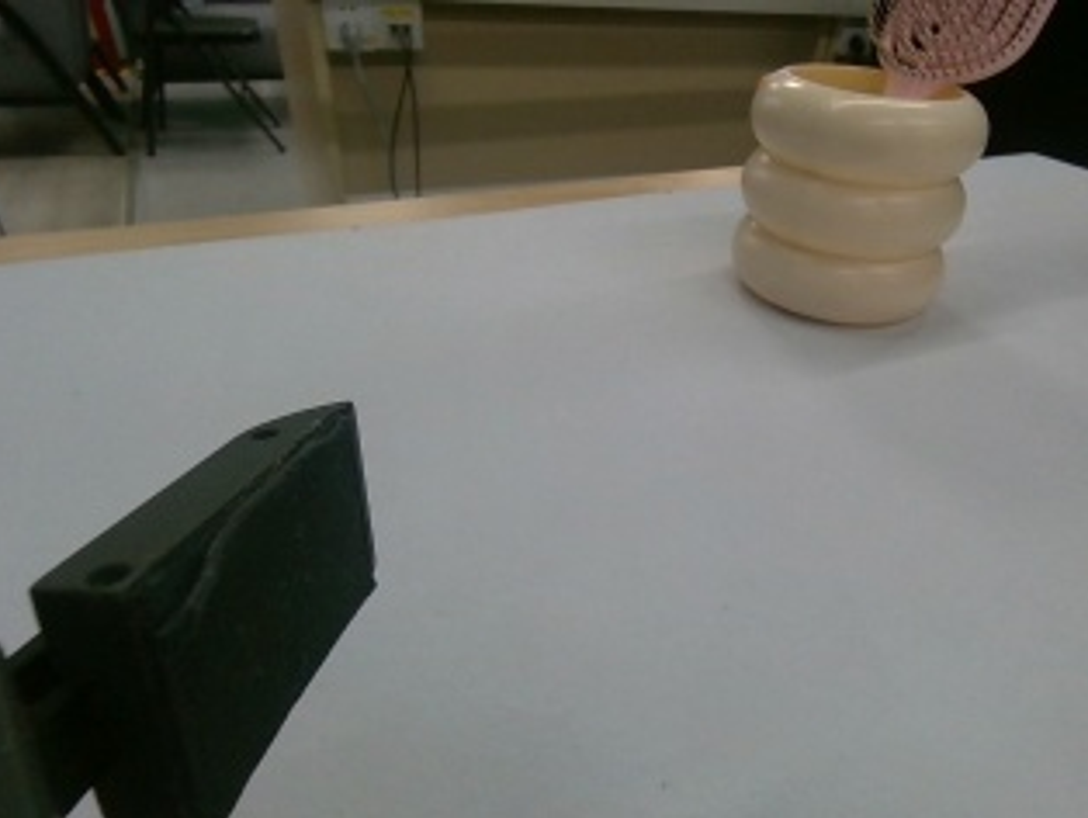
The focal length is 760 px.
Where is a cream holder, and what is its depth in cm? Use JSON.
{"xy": [854, 192], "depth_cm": 31.5}
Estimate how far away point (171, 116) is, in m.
3.126
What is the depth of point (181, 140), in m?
2.867
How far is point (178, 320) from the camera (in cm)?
30.7
